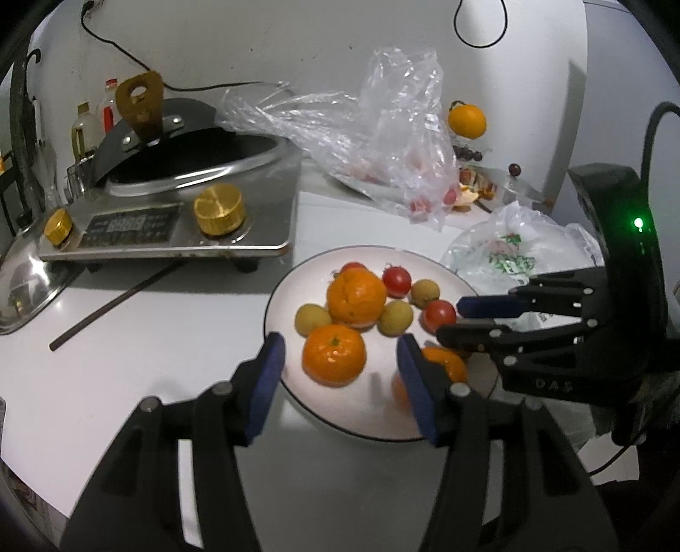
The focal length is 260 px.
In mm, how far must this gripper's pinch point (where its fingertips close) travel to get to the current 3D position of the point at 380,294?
61

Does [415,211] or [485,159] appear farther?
[485,159]

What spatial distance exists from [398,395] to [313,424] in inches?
2.30

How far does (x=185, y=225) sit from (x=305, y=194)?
25.4 cm

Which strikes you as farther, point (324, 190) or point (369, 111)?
point (324, 190)

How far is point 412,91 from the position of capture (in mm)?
287

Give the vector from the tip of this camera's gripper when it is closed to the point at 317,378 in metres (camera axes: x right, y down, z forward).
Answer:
(-0.013, 0.028, 0.018)

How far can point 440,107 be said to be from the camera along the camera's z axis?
0.343 metres

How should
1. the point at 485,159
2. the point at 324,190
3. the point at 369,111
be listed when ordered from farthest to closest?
1. the point at 485,159
2. the point at 324,190
3. the point at 369,111

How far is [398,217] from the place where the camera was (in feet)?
1.241

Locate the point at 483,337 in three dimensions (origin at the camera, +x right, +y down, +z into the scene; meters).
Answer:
(0.089, 0.039, 0.140)

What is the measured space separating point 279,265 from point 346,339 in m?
0.141

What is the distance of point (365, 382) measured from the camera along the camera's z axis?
164 mm

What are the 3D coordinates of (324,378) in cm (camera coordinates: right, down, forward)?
(-0.8, 6.3, 14.7)

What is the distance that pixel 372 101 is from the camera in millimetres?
273

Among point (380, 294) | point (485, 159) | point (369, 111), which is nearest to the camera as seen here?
point (380, 294)

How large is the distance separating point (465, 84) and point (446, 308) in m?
0.687

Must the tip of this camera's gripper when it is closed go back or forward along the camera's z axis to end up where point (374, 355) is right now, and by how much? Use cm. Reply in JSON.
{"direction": "forward", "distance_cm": 5.2}

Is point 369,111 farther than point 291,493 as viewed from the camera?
Yes

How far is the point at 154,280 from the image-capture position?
0.740 ft

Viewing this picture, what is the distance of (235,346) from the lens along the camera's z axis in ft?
0.608

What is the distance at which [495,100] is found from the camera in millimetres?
539

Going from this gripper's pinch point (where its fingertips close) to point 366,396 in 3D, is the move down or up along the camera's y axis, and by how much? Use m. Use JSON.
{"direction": "down", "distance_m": 0.045}

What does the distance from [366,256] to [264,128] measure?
25.2 centimetres

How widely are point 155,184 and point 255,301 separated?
0.167m

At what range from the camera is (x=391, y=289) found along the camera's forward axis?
0.222m

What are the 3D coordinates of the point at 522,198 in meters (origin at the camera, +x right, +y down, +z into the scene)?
(0.346, -0.144, 0.387)
